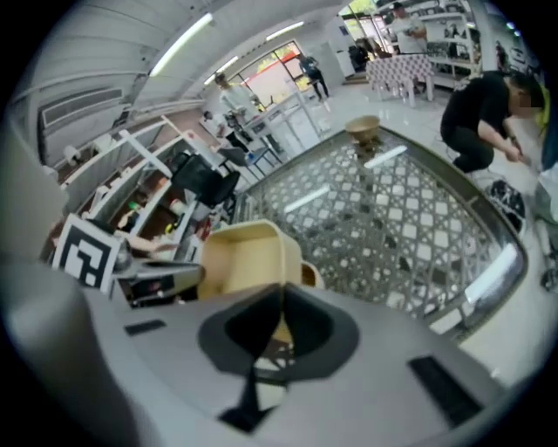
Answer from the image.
The 3D distance between the spot at (272, 159) and the spot at (196, 249) comes to 1.81 m.
The spot at (223, 222) and the spot at (205, 133) sit about 4.06 m from each other.
Judging by eye, the spot at (384, 197) is 0.23 m from the camera.
The distance from the camera to the spot at (283, 170) comes out to 0.50 m.
The spot at (223, 222) appears at a camera distance of 1.62 m.
The depth of the spot at (205, 133) minus the depth of the spot at (196, 249) comes out to 2.43 m.
The depth of the spot at (348, 270) is 0.20 m.
